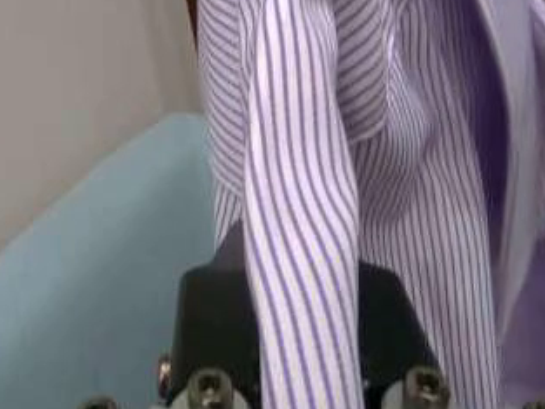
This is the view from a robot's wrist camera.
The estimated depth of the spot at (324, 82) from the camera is 13 centimeters.
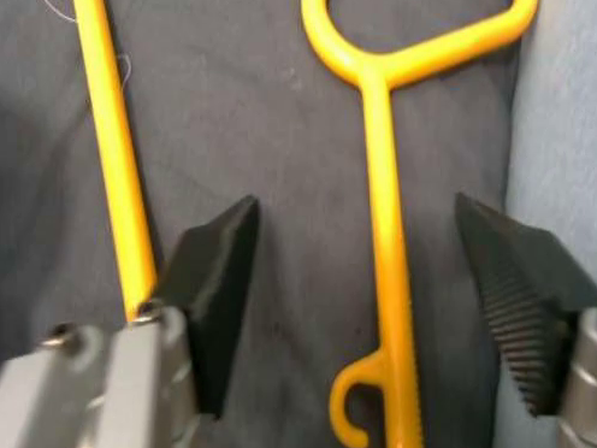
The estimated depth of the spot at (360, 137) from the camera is 16 centimeters.
